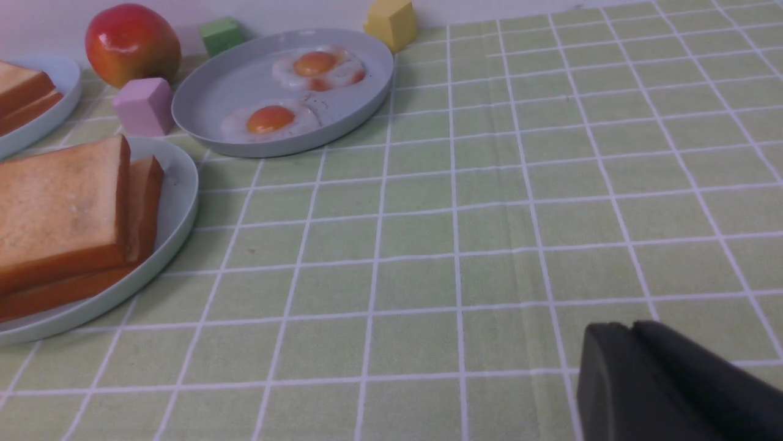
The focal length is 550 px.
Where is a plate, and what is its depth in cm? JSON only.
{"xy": [232, 83], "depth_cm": 50.6}
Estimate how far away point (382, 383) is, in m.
0.267
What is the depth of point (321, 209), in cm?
36.9
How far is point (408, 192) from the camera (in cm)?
36.9
